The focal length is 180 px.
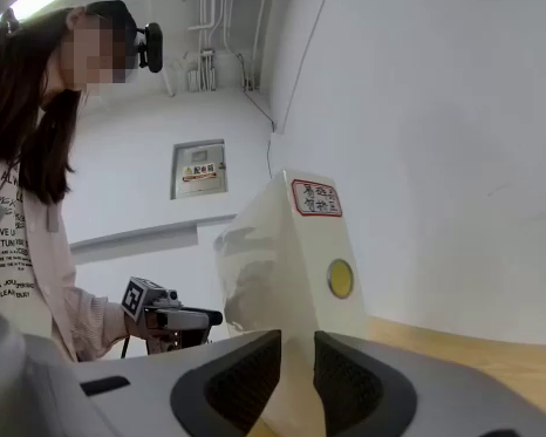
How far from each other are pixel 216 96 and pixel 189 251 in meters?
1.618

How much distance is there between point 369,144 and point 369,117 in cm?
10.0

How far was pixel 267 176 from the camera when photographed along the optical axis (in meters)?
1.511

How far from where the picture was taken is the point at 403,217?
458 millimetres

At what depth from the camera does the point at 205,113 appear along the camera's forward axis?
5.342 ft

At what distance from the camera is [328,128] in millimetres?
812

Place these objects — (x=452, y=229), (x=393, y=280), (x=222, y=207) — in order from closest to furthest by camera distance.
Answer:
(x=452, y=229) < (x=393, y=280) < (x=222, y=207)

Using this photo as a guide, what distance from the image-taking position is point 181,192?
4.631ft

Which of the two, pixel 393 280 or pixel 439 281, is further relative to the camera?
pixel 393 280

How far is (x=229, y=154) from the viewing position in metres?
1.522

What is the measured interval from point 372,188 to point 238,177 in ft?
3.676

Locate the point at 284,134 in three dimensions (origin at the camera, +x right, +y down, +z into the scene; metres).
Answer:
(0.083, -0.711, 1.426)

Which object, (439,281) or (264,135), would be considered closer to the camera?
(439,281)

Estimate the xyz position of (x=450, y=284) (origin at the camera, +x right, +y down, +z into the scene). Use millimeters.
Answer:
(459, 163, 306)

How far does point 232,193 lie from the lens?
1418 mm

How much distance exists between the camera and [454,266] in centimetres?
30.2

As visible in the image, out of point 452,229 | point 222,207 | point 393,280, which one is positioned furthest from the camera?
point 222,207

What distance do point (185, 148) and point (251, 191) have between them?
0.762m

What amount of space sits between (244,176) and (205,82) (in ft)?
4.074

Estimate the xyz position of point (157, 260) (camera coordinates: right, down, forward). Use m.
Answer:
(-0.901, 0.307, 1.241)

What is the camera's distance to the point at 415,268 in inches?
16.44

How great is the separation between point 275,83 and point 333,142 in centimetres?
115.5

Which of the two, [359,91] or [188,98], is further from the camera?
[188,98]
